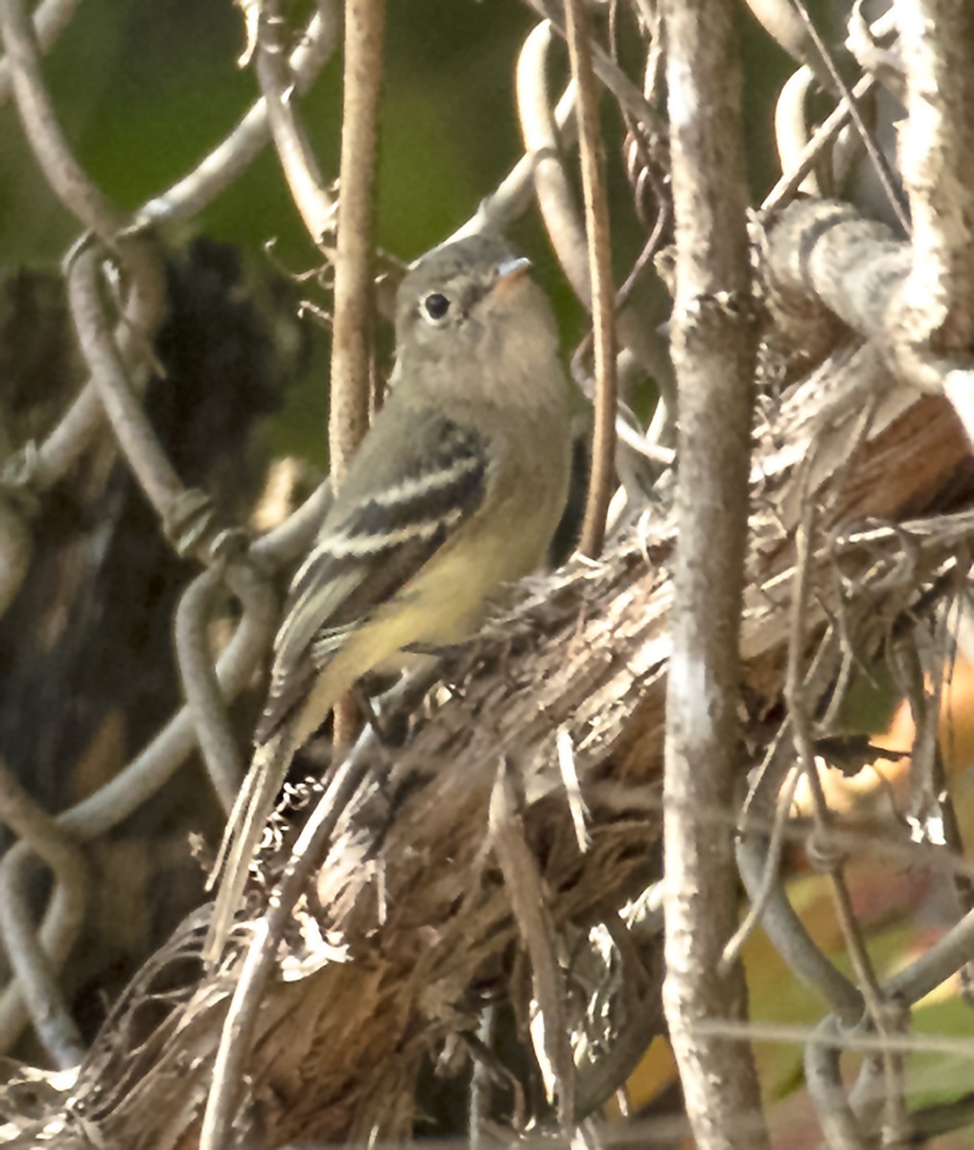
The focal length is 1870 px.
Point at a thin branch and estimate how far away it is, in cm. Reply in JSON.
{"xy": [536, 938], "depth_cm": 26.2}
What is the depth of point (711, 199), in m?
0.209
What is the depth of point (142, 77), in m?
0.380
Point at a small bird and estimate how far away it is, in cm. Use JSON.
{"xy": [418, 510], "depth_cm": 33.1}
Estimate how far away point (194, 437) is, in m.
0.384
